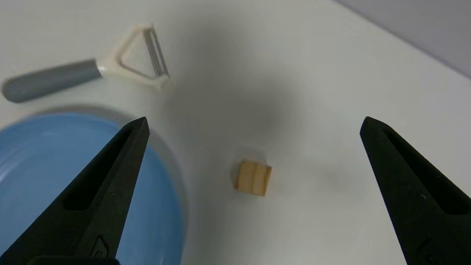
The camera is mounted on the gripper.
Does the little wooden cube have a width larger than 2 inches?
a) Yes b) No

b)

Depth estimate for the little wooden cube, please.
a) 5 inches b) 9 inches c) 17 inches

b)

